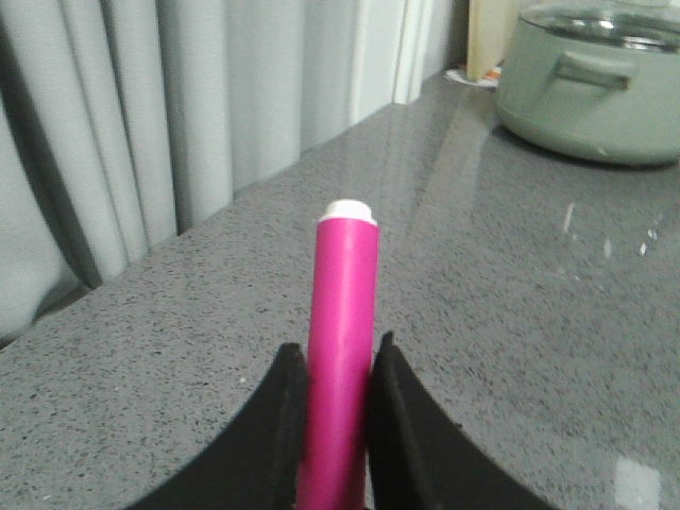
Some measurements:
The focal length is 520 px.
Question: Work out which of the point at (125,99) and the point at (278,182) is closer to the camera.
Answer: The point at (125,99)

Question: Work out which of the point at (496,32) and the point at (300,64) is closer to the camera.
Answer: The point at (300,64)

Question: Work out which of the point at (215,238) and the point at (646,452) is closer to the camera.
Answer: The point at (646,452)

